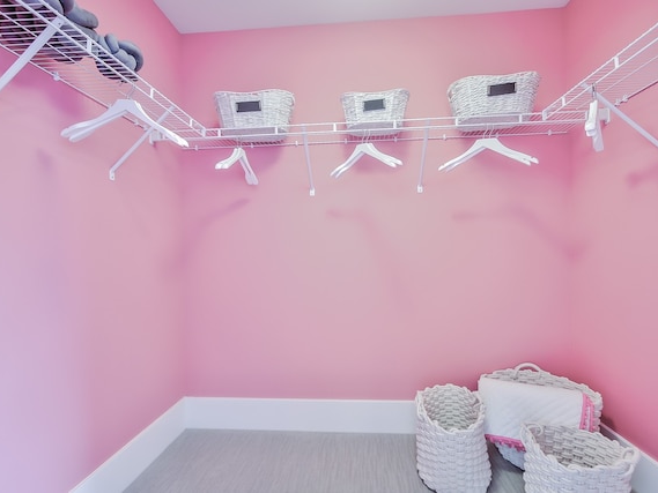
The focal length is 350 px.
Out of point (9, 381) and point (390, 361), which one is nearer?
point (9, 381)

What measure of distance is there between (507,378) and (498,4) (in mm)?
2018

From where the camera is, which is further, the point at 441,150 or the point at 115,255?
the point at 441,150

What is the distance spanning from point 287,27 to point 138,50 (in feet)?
3.34

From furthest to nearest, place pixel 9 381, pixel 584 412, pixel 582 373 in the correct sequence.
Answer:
pixel 582 373
pixel 584 412
pixel 9 381

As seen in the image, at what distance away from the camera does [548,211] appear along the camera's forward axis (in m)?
1.91

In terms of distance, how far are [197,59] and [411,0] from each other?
1259 mm

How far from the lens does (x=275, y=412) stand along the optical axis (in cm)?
206

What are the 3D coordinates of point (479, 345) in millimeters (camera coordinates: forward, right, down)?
(1955, 853, 563)

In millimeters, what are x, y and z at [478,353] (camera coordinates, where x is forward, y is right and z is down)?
(1957, 847, 609)

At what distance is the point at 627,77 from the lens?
1.38 meters

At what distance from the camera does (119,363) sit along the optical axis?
61.9 inches

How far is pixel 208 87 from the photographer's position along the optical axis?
209 cm

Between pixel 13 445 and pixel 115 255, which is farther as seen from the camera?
pixel 115 255

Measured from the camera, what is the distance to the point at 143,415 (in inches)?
68.6

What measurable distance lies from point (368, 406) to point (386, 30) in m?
2.16

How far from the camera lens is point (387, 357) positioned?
6.58 feet

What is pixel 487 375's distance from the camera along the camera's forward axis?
1.87 m

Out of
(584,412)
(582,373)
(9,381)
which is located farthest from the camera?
(582,373)

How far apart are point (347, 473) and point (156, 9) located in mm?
2560

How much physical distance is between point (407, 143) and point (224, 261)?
1268 mm

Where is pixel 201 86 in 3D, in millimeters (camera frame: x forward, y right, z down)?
(2093, -757, -959)

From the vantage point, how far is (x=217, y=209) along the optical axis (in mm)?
2087
